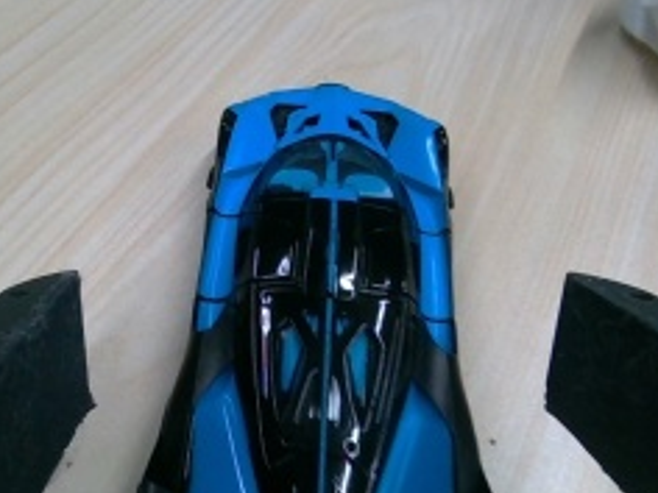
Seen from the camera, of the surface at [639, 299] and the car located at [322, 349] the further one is the car located at [322, 349].
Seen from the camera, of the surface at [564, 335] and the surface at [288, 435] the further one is the surface at [288, 435].
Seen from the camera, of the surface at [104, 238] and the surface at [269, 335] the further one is the surface at [104, 238].
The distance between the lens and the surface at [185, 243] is 17.9 cm.
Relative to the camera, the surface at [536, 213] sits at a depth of 19.7 cm.
